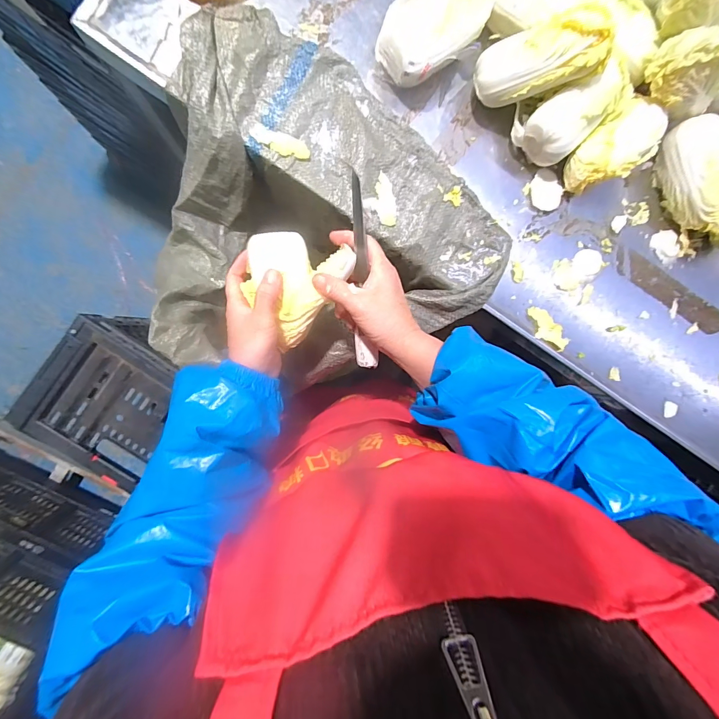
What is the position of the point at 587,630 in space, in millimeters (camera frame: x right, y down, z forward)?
(104, 124, 180)

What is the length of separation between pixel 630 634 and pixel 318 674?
141mm

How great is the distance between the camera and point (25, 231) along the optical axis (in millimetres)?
1070

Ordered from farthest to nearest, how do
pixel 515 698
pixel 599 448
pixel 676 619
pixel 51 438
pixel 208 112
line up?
pixel 51 438 > pixel 208 112 > pixel 599 448 > pixel 676 619 > pixel 515 698

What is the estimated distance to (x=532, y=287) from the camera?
20.60 inches

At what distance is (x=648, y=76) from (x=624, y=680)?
58.9 cm

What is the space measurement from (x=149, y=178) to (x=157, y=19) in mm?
753

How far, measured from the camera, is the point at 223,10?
41.9 cm

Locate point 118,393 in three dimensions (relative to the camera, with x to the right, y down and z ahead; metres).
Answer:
(-0.426, 0.058, 0.655)

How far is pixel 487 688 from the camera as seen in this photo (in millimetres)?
148

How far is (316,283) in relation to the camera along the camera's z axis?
1.241ft

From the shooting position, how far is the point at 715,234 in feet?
1.685

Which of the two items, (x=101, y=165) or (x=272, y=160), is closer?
(x=272, y=160)

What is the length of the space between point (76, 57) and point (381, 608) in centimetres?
82.6

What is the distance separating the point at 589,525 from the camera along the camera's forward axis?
232 millimetres

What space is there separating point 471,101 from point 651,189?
28.5 centimetres

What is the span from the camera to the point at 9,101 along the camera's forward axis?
96.3 cm

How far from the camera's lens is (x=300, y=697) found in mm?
173

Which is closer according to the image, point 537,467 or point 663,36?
point 537,467

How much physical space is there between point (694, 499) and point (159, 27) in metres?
0.673

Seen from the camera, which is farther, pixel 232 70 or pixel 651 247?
pixel 651 247

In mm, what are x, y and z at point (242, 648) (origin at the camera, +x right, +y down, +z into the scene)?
(-58, 141, 187)

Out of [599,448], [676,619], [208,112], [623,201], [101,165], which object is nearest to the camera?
[676,619]
